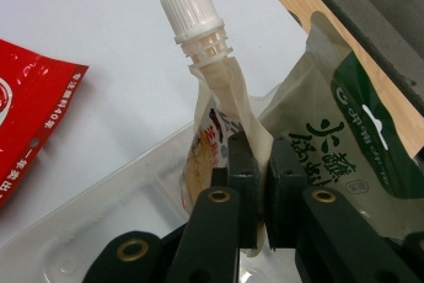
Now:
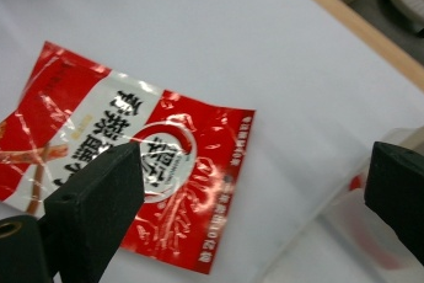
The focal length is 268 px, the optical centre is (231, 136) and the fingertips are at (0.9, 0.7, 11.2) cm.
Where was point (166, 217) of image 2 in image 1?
out of view
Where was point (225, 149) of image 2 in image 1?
[43, 109]
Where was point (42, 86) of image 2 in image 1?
out of view
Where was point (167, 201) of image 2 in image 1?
out of view
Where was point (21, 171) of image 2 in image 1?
out of view
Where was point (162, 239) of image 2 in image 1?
out of view
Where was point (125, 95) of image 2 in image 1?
out of view
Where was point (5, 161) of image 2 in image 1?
out of view
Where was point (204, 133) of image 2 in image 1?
[25, 89]
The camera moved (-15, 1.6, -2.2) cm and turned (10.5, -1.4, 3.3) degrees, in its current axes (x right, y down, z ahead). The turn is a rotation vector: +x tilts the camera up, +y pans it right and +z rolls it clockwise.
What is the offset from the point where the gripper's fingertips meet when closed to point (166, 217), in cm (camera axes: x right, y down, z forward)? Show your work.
In image 1: out of view, so can't triangulate
Depth ≈ 21.2 cm
Right of the camera = (x - centre x) · depth / focal length = (166 - 231) · 21.2 / 268 = -5.1 cm
Down from the camera = (y - centre y) · depth / focal length = (217 - 136) · 21.2 / 268 = 6.4 cm
Offset = (right, down, depth) - fingertips = (-5.1, 6.4, 21.2) - (0.9, 0.7, 11.2) = (-6.0, 5.7, 10.0) cm
Would closing now pinch that exact spot? no
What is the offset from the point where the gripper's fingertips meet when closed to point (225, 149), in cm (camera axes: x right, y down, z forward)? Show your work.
In image 1: (43, 109)
Lens distortion: small
Corrected for the turn = (43, 109) rotated by (-10.5, 1.4, -3.3) degrees = (52, 169)
Disparity in x = 52 - 225 = -173 px
Pixels from centre = 52 - 231 = -179 px
Depth = (focal length · move right - pixels from centre · move ahead) / disparity = (268 · (-15) - (-179) · (-2.2)) / (-173) = (-4020 - 393.8) / (-173) = -4413.8 / (-173) = 25.5 cm
Right of the camera = (x - centre x) · depth / focal length = (225 - 231) · 25.5 / 268 = -0.6 cm
Down from the camera = (y - centre y) · depth / focal length = (149 - 136) · 25.5 / 268 = 1.2 cm
Offset = (right, down, depth) - fingertips = (-0.6, 1.2, 25.5) - (0.9, 0.7, 11.2) = (-1.5, 0.5, 14.3) cm
Would closing now pinch that exact spot? no
